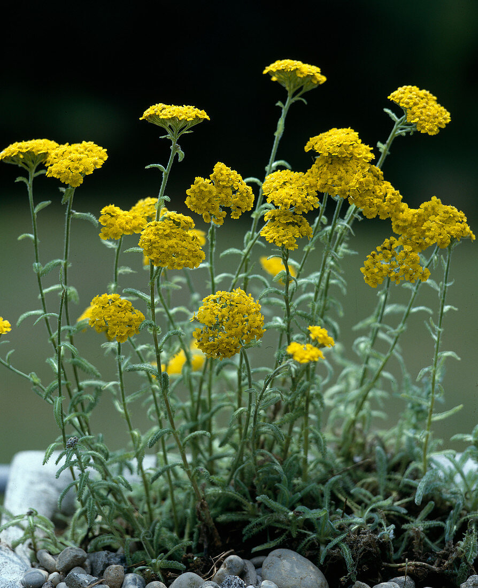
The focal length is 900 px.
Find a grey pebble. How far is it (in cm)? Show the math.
Position in the image: (104, 561)
Opposite edges: (90, 564), (124, 556)
Span in the image = sqrt((124 - 90)^2 + (564 - 556)^2) = 35 px
True span: about 2.5 cm
Distance from the camera = focal length * true span / span in the image = 900 * 2.5 / 35 = 64.3 cm
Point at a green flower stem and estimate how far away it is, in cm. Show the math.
Position in the image: (172, 424)
Opposite edges: (149, 264), (215, 542)
Span in the image = sqrt((215 - 149)^2 + (542 - 264)^2) = 286 px
True span: about 19.2 cm
Distance from the camera = focal length * true span / span in the image = 900 * 19.2 / 286 = 60.4 cm
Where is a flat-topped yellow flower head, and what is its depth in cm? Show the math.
Position in the image: (174, 117)
Opposite edges: (140, 116), (209, 119)
Span in the image = sqrt((209 - 140)^2 + (119 - 116)^2) = 69 px
True span: about 4.1 cm
Distance from the camera = focal length * true span / span in the image = 900 * 4.1 / 69 = 53.5 cm
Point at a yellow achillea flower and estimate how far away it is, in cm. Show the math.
Position in the image: (430, 224)
Opposite edges: (391, 223), (469, 227)
Span in the image = sqrt((469 - 391)^2 + (227 - 223)^2) = 78 px
True span: about 5.0 cm
Distance from the camera = focal length * true span / span in the image = 900 * 5.0 / 78 = 57.7 cm
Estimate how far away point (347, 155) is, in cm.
57.2
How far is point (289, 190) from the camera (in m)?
0.560
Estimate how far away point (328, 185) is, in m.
0.569
